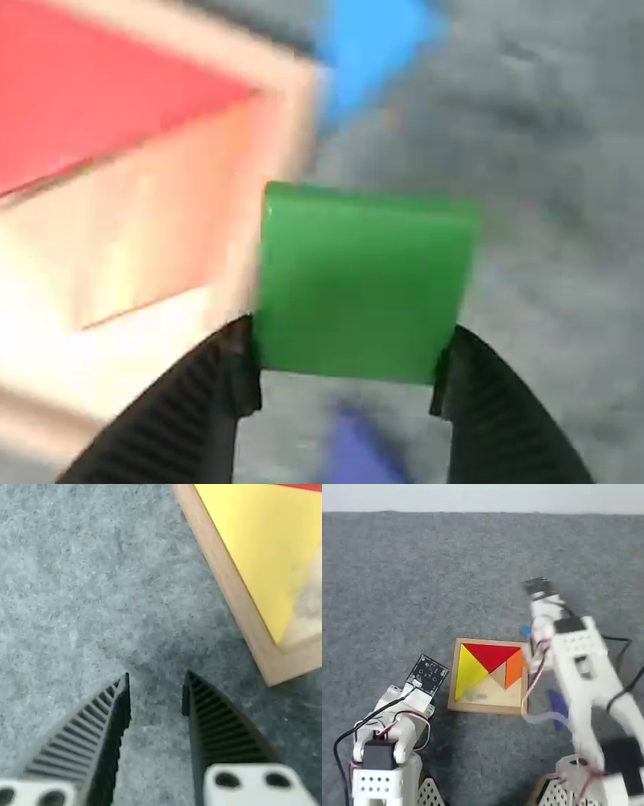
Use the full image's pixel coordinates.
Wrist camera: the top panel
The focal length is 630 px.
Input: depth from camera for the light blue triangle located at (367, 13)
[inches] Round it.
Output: approximately 5 in
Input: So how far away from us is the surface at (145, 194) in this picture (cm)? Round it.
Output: approximately 15 cm
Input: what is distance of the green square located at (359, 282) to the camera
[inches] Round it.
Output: approximately 5 in
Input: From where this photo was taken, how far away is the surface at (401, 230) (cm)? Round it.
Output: approximately 11 cm
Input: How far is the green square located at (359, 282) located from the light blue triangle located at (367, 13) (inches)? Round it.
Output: approximately 2 in
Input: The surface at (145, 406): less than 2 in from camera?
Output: no
